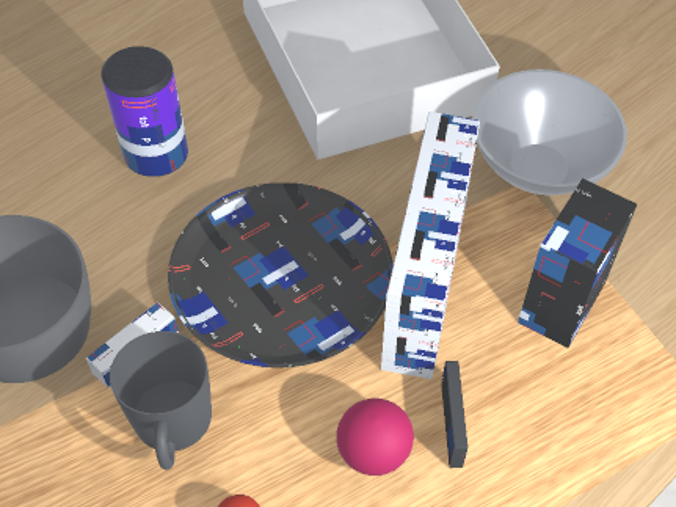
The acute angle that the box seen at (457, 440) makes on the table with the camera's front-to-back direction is 2°.
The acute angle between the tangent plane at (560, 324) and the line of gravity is 0°.
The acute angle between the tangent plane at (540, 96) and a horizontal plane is 57°.
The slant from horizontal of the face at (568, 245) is 1°.
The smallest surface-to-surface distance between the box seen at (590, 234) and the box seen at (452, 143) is 7.1cm.
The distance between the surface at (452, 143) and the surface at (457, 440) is 27.0cm.
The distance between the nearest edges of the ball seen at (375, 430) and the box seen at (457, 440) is 3.3cm.
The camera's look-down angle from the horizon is 54°.
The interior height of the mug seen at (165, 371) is 7.8cm.
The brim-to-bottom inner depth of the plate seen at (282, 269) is 1.4cm.
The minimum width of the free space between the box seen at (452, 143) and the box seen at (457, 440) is 0.9cm.
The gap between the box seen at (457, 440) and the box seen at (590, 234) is 9.4cm.
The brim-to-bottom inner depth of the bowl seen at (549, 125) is 6.3cm.
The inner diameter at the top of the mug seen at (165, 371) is 7.6cm.
